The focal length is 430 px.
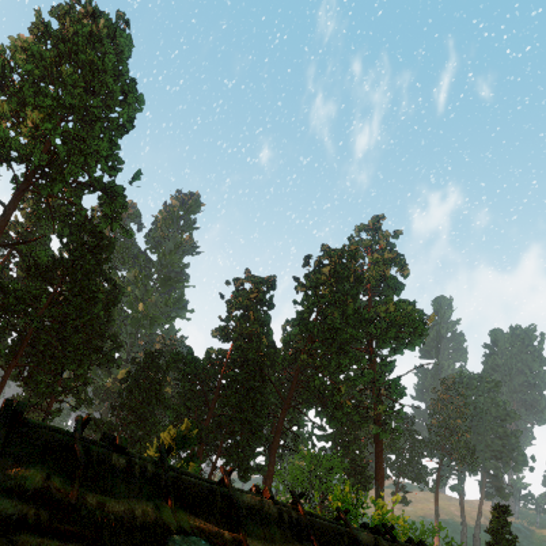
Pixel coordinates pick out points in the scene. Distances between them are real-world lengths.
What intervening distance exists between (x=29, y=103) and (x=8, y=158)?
9.32m

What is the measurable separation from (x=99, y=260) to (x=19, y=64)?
17575mm

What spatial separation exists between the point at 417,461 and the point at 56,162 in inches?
2802

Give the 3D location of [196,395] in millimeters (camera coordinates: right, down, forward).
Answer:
(-10019, 16062, 53878)

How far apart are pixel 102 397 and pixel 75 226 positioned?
3208 cm

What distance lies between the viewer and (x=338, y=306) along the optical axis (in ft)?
173

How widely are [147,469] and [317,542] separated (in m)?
4.60

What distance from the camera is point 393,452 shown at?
73949 millimetres

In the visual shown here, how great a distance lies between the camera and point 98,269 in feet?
155

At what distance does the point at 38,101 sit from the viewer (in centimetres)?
3718

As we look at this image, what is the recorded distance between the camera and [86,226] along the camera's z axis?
41.6 m

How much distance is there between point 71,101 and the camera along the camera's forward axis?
39.4 m

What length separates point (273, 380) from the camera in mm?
52816

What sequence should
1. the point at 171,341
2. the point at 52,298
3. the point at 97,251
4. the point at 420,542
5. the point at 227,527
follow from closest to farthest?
the point at 227,527 < the point at 420,542 < the point at 52,298 < the point at 97,251 < the point at 171,341

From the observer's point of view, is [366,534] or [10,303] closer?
[366,534]

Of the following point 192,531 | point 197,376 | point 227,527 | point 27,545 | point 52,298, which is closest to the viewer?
point 27,545

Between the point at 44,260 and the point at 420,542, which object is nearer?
the point at 420,542

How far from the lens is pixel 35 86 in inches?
1677

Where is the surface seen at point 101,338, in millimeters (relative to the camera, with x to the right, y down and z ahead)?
(-18852, 7286, 45278)

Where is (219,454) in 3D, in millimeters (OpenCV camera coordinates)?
(-5655, 19117, 43005)

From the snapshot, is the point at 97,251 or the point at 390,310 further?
the point at 390,310

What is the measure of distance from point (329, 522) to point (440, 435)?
72994mm

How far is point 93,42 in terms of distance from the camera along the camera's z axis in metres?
44.7
